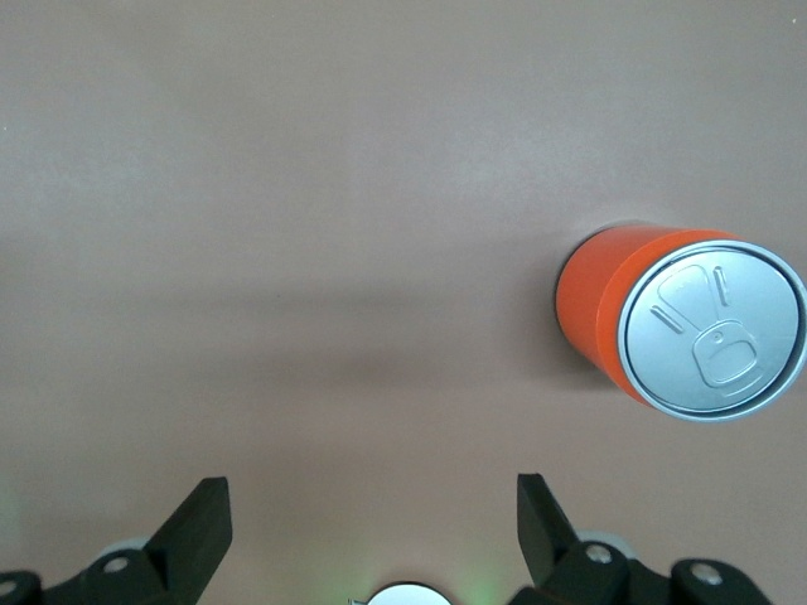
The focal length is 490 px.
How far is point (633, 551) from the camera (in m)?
0.685
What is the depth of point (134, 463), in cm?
71.9
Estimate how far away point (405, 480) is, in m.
0.692
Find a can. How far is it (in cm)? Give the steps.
Pixel: (690, 315)
Endpoints: (674, 415), (688, 229)
Size in pixels = sqrt((688 - 674)^2 + (415 - 229)^2) = 187 px
Physical size ≈ 16.8 cm
Distance = focal length * physical size / size in pixels = 490 * 16.8 / 187 = 44.0 cm
